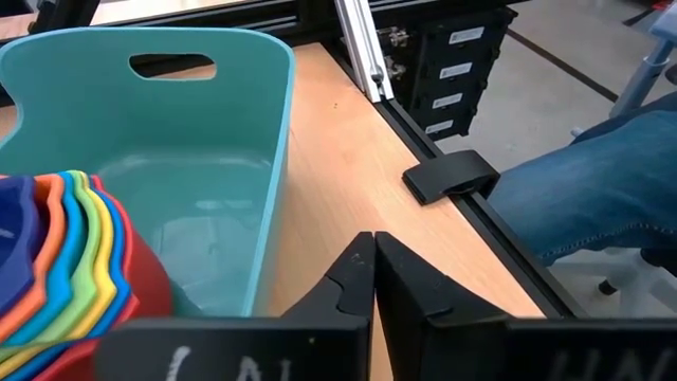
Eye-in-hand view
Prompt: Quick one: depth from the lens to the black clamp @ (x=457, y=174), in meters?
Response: 0.211 meters.

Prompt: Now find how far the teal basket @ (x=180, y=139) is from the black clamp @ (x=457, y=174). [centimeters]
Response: 17.8 centimeters.

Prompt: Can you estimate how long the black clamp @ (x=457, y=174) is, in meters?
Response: 0.059 meters.

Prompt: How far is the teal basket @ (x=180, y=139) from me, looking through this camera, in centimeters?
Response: 22.2 centimeters.

